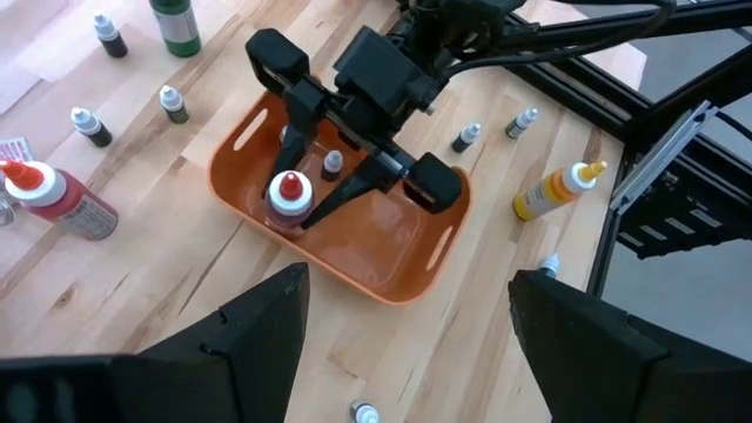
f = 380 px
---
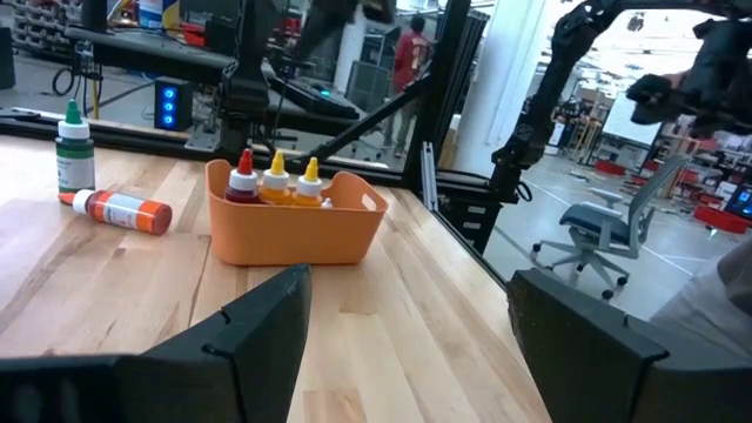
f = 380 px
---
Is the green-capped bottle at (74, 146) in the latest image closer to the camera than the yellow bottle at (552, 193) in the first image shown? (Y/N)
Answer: N.
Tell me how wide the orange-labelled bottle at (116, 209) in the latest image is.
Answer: 3.7 cm.
